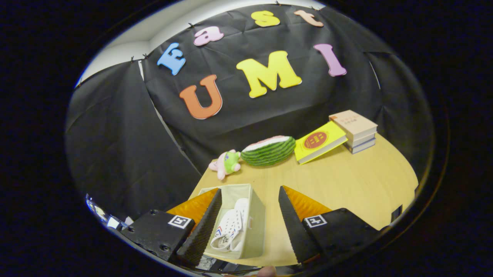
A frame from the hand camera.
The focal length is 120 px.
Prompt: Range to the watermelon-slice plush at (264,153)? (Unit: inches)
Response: The camera is 23.2 in from the watermelon-slice plush at (264,153).

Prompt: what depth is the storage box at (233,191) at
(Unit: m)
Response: It's roughly 0.367 m from the lens.

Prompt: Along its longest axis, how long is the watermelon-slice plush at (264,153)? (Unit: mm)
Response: 286 mm, roughly.

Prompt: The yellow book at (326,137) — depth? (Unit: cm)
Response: Its depth is about 52.4 cm.

